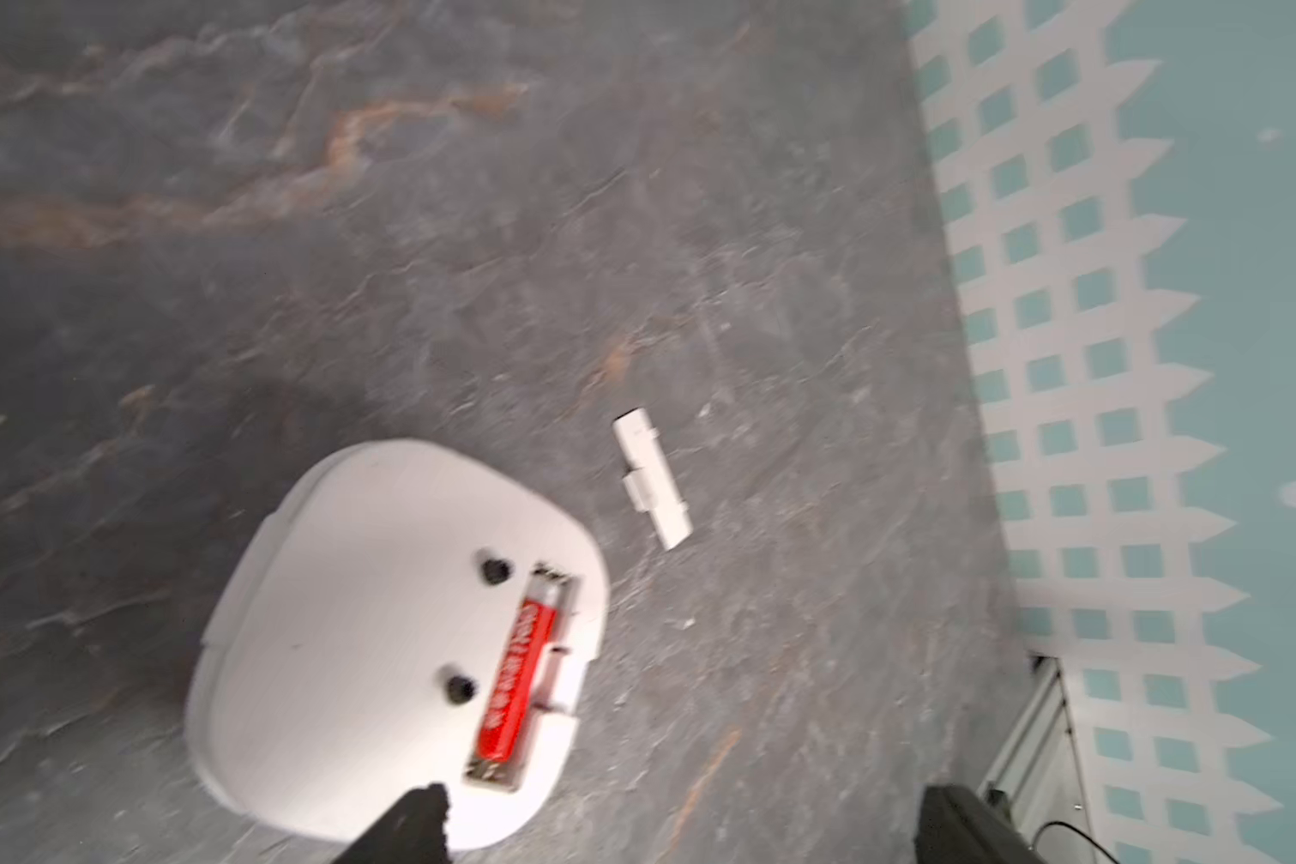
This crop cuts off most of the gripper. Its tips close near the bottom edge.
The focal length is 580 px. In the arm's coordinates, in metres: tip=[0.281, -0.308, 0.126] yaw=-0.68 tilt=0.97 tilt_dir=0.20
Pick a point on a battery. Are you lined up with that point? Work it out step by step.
Battery: at (538, 613)
Spot straight below the gripper: (474, 756)
Error right in the picture ≈ 0.016 m
Error up in the picture ≈ 0.035 m
Picture right, in the arm's axes = (cos(yaw), sin(yaw)) = (cos(-0.68), sin(-0.68)) = (0.778, -0.629)
Picture up, in the arm's axes = (-sin(yaw), cos(yaw)) = (0.629, 0.778)
Move = error right × picture right + error up × picture up = 0.016 × (0.778, -0.629) + 0.035 × (0.629, 0.778) = (0.034, 0.017) m
Goal = tip + move = (0.281, -0.308) + (0.034, 0.017) = (0.315, -0.291) m
Distance to move = √(0.034² + 0.017²) = 0.038 m
Lined up (within 0.02 m)? 0.038 ≥ 0.02, so no
